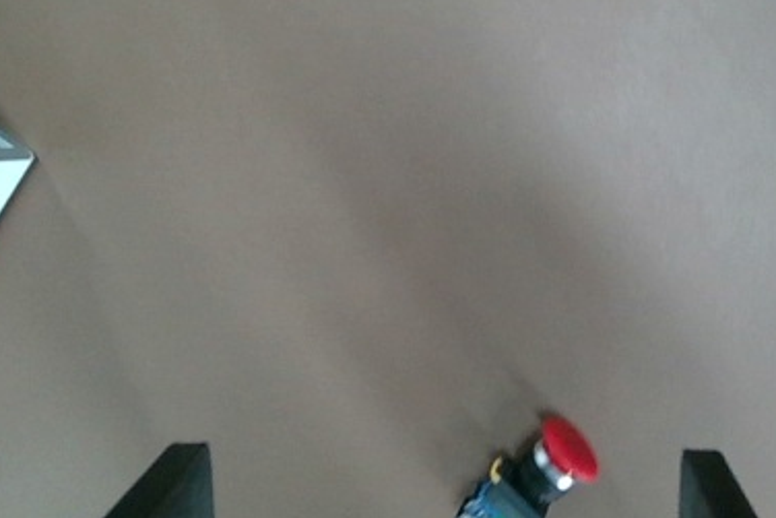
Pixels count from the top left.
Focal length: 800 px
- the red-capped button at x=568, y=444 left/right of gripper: Right
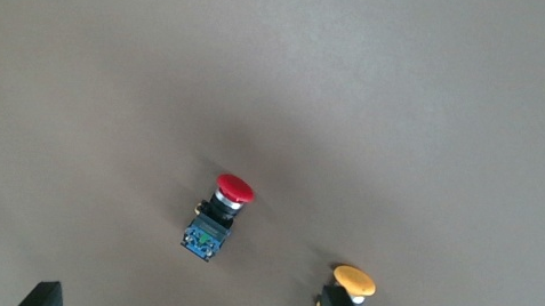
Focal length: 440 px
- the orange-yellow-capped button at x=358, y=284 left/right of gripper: Right
